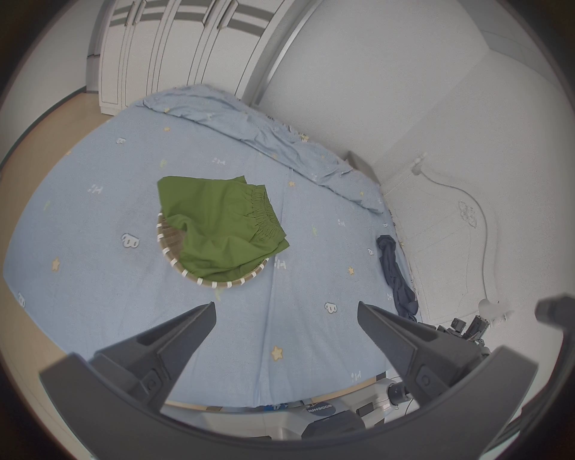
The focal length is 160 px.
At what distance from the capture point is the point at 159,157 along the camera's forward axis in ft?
1.349

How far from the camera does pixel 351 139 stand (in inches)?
61.13

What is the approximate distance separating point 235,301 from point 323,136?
71.36 inches

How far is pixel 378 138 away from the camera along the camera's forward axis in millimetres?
1487

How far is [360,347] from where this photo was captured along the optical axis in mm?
436

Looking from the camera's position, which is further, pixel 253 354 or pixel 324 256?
pixel 324 256

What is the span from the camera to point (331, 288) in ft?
1.672

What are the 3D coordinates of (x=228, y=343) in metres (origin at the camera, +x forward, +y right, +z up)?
(0.284, -0.131, -0.250)

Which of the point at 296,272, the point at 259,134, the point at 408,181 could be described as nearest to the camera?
the point at 296,272

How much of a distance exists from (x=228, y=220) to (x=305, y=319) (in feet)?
1.128

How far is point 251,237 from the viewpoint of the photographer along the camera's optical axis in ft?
1.191

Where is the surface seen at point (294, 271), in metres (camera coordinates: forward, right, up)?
(0.470, 0.022, -0.127)

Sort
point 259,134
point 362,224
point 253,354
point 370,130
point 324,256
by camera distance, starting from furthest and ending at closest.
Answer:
point 370,130, point 362,224, point 259,134, point 324,256, point 253,354

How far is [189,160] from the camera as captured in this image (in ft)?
1.545

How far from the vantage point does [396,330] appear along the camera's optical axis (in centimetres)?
5.6

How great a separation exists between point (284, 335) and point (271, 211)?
330mm

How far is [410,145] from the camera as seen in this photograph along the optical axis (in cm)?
126.7

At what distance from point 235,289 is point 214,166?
433 millimetres

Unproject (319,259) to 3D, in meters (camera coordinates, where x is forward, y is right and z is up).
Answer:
(0.549, 0.115, -0.103)

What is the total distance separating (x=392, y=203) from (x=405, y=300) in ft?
3.159

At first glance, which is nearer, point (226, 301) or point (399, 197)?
point (226, 301)

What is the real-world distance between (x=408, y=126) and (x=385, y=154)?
1.481 ft

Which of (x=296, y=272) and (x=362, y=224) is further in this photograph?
(x=362, y=224)
